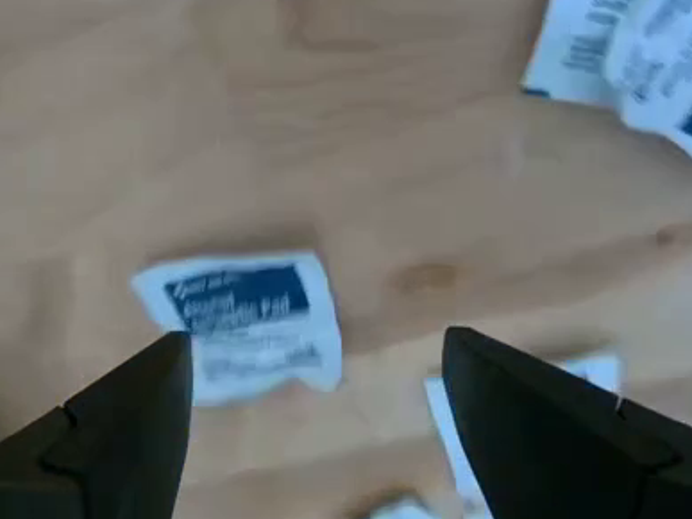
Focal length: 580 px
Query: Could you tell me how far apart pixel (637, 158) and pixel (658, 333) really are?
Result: Just about 5.3 cm.
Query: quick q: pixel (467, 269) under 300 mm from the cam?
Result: Yes
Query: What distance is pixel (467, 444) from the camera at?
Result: About 10.0 cm.
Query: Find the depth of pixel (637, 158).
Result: I'd estimate 14.2 cm.
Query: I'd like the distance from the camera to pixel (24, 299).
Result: Pixel (24, 299) sits about 15.7 cm away.
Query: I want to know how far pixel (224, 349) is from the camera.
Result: 16.3 cm from the camera.
